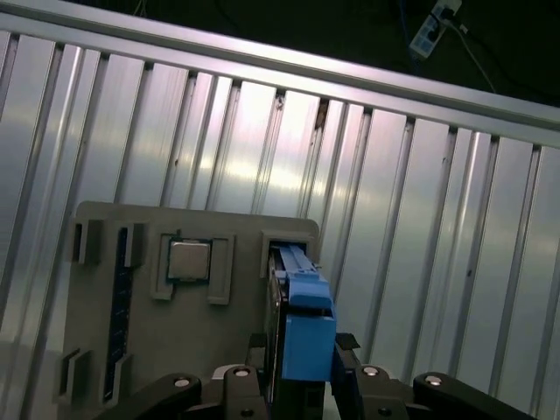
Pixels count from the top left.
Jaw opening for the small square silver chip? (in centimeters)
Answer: 3.2 centimeters
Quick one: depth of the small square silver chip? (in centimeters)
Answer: 28.6 centimeters
